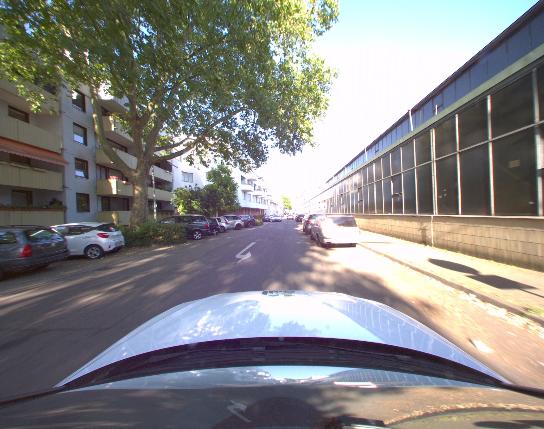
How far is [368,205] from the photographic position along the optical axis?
43.5ft

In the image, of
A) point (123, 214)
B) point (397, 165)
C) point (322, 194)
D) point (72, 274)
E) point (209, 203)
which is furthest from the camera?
point (322, 194)

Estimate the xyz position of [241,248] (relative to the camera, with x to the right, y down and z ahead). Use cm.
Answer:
(-157, 158, 931)

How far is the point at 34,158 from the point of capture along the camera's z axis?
14802 millimetres

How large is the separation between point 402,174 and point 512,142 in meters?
4.64

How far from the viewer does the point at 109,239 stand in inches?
340

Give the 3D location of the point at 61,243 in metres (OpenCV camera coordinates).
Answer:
(-7.06, 0.97, 6.69)

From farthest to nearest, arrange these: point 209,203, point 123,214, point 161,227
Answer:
point 209,203, point 123,214, point 161,227

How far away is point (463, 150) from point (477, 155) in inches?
16.7

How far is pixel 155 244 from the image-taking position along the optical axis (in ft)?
37.0

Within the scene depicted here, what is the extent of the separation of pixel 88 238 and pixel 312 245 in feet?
30.7

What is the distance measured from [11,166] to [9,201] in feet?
9.60

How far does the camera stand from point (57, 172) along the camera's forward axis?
49.6 feet

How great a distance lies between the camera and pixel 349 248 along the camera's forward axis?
8481 millimetres

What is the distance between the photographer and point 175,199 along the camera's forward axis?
2441cm

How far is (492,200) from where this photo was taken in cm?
523

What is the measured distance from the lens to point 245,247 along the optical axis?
30.9 ft

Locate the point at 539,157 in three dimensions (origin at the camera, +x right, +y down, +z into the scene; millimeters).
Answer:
(5481, -1153, 4232)

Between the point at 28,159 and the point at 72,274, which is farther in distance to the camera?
the point at 28,159

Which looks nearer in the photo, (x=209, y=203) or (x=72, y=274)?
(x=72, y=274)

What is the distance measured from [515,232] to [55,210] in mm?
23288

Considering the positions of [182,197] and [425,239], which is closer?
[425,239]

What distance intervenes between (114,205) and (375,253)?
85.1 feet
